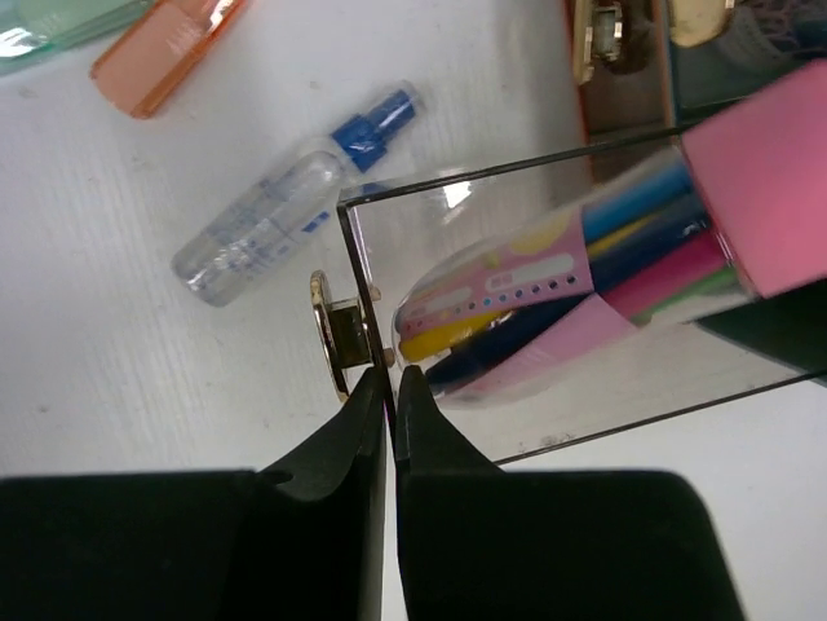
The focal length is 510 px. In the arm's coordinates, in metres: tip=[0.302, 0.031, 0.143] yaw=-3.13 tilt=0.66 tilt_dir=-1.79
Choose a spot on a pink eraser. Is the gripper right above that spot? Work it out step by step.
Pink eraser: pixel (763, 181)
Spot straight below the gripper: (393, 367)
Gap right in the image: about 0.074 m
Gap up in the image: about 0.054 m
Image right, in the arm's axes = (cos(yaw), sin(yaw)) = (cos(-3.13), sin(-3.13)) = (-1.000, -0.012)
Image up, in the arm's axes = (-sin(yaw), cos(yaw)) = (0.012, -1.000)
Move = gap right * image right + gap up * image up = 0.074 * (-1.000, -0.012) + 0.054 * (0.012, -1.000) = (-0.073, -0.055) m
Goal = tip + move = (0.302, 0.031) + (-0.073, -0.055) = (0.229, -0.024) m
Distance to move = sqrt((-0.073)^2 + (-0.055)^2) = 0.091 m
Lined up (within 0.02 m)? 0.091 >= 0.02, so no
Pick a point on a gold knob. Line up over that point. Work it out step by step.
Gold knob: pixel (326, 334)
Spot straight below the gripper: (393, 367)
Gap right in the image: about -0.020 m
Gap up in the image: about 0.011 m
Image right, in the arm's axes = (cos(yaw), sin(yaw)) = (cos(-3.13), sin(-3.13)) = (-1.000, -0.012)
Image up, in the arm's axes = (-sin(yaw), cos(yaw)) = (0.012, -1.000)
Move = gap right * image right + gap up * image up = -0.020 * (-1.000, -0.012) + 0.011 * (0.012, -1.000) = (0.020, -0.011) m
Goal = tip + move = (0.302, 0.031) + (0.020, -0.011) = (0.322, 0.020) m
Distance to move = sqrt(0.020^2 + (-0.011)^2) = 0.023 m
Lined up to begin with (within 0.02 m)? 0.023 >= 0.02, so no
